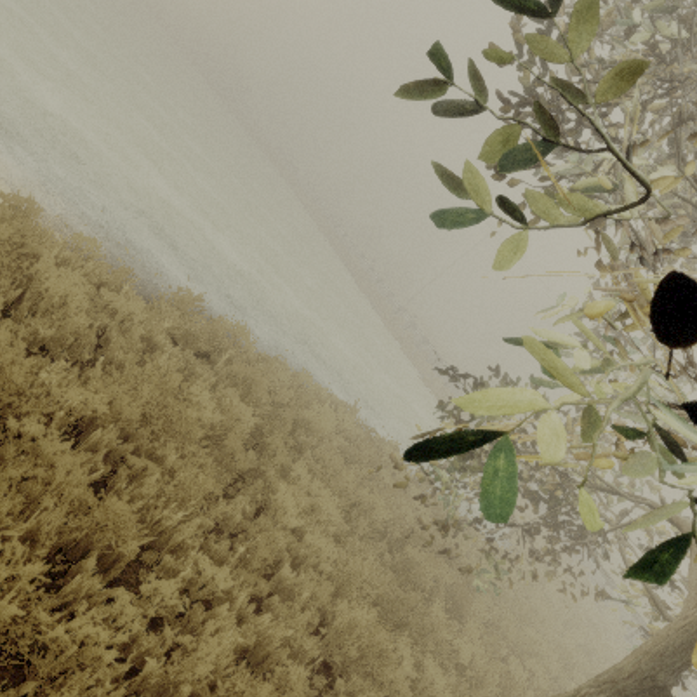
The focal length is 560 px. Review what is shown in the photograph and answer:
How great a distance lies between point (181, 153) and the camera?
2278 centimetres

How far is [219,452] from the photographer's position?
703 centimetres

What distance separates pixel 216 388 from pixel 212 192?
15.9 m

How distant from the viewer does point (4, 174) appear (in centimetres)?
860

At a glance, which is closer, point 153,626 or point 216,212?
point 153,626

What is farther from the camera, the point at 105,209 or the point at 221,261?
the point at 221,261

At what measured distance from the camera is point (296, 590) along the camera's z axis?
6164 millimetres

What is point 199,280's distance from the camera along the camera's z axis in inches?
477

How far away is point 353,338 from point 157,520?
59.8 ft

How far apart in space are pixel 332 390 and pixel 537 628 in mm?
7127

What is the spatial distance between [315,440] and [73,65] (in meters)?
16.8

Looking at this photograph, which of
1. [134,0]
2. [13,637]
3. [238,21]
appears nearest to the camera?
[13,637]

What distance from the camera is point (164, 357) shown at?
290 inches

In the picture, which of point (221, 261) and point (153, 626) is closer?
point (153, 626)

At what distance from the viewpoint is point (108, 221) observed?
34.5 ft

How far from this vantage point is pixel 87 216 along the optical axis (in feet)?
32.5

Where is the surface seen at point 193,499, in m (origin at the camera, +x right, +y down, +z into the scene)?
(-1.48, 1.49, 5.75)

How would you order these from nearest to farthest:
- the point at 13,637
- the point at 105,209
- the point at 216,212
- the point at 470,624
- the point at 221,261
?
the point at 13,637, the point at 470,624, the point at 105,209, the point at 221,261, the point at 216,212

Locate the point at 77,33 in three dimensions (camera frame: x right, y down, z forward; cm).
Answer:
(-1084, -1283, 2404)

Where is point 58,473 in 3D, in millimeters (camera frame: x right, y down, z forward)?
(-2099, 918, 4431)

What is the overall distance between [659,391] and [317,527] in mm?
6888
